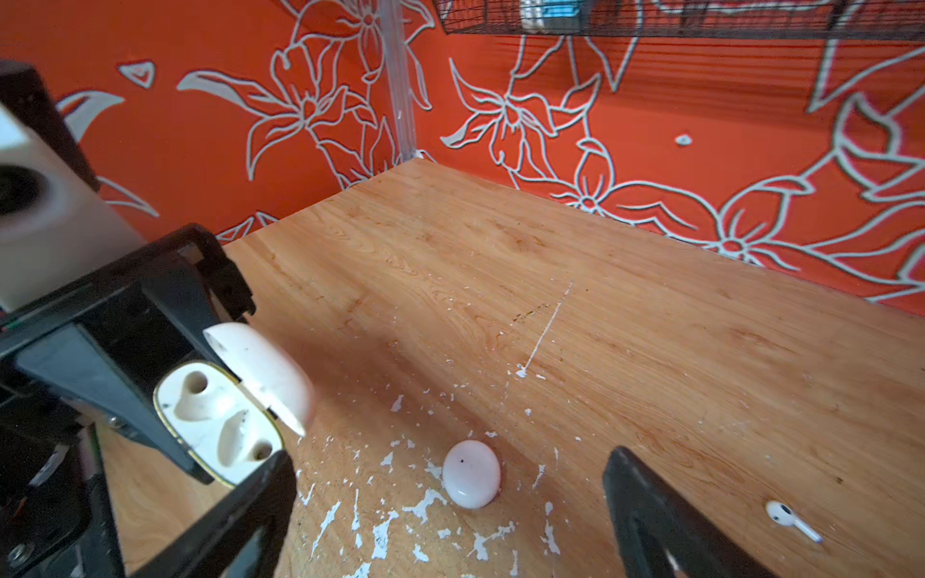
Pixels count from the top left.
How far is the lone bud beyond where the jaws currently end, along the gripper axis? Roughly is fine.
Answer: 0.08 meters.
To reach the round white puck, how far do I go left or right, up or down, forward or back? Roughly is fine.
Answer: Right: 0.02 meters, then down: 0.17 meters, then forward: 0.11 meters.
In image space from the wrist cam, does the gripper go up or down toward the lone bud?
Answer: Down.
